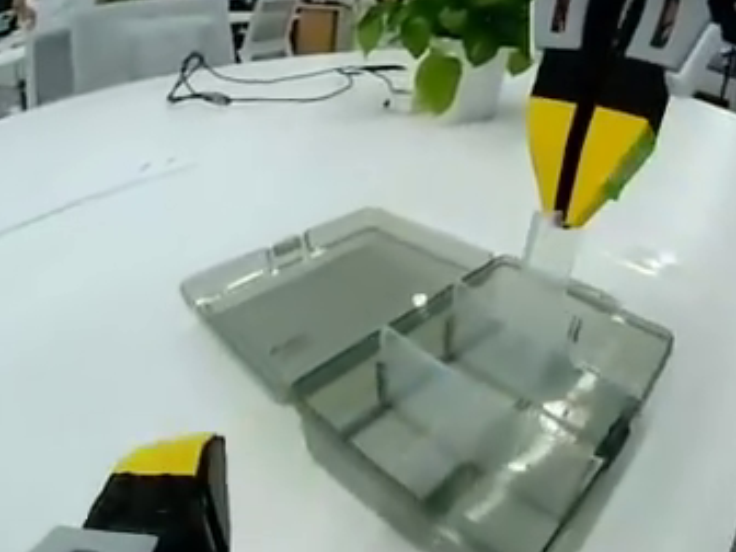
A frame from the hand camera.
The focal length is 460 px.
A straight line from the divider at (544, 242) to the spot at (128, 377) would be 232 millimeters long.
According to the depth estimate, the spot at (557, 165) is 154 millimeters from the camera.
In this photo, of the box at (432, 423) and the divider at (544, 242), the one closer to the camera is the divider.
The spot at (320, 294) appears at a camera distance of 271 millimeters.
